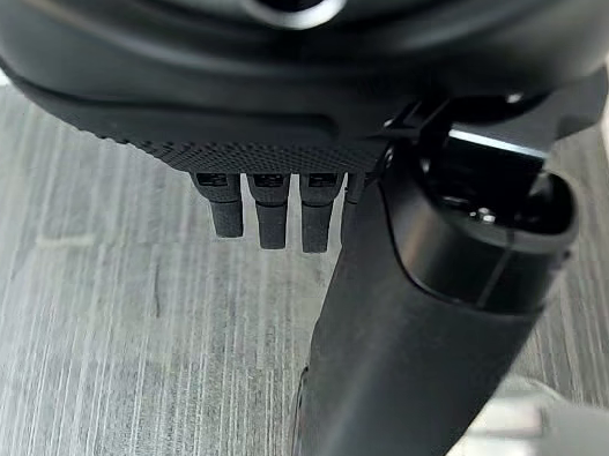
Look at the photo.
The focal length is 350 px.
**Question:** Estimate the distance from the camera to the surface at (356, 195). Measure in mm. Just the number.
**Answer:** 128

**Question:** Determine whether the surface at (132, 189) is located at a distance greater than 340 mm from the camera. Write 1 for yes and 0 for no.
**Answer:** 1

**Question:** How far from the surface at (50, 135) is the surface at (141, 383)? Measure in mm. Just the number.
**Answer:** 570

